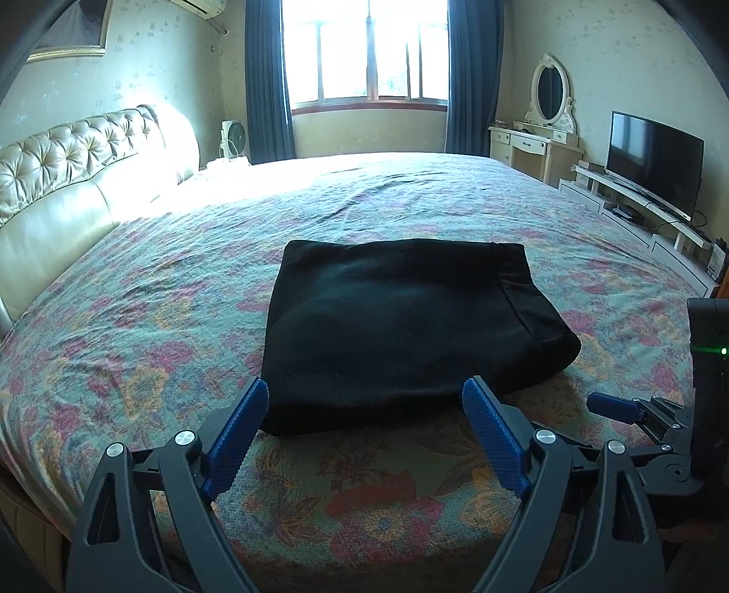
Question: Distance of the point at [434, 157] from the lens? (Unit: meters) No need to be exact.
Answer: 1.35 meters.

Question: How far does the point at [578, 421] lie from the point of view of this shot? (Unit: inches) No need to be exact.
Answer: 8 inches.

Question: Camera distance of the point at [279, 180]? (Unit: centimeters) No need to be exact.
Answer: 97 centimeters.

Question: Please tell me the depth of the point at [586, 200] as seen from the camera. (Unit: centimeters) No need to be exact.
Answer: 140 centimeters.

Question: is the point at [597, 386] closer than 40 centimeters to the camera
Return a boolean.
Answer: True

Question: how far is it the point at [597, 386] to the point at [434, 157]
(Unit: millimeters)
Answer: 1458 millimeters.

